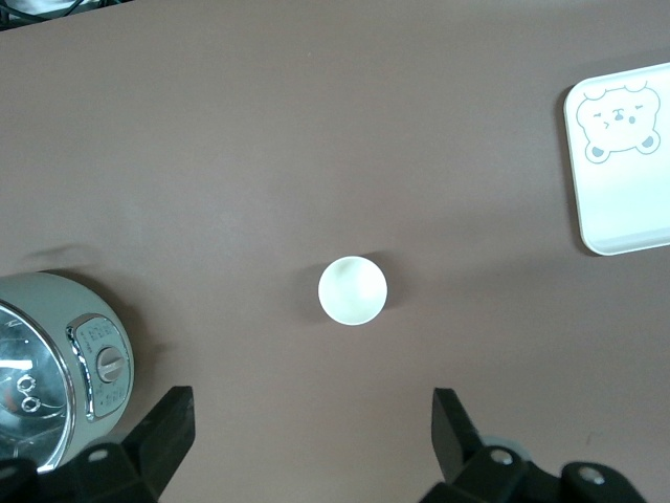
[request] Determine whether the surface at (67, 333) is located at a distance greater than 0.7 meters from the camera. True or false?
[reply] False
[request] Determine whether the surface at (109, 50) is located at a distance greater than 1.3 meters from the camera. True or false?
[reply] False
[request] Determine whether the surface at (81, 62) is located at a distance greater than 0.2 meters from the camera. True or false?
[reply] True
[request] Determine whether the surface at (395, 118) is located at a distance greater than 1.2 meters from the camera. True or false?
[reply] False
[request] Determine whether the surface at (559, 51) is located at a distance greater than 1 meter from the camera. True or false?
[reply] False
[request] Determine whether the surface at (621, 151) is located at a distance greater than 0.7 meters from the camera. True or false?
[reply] False
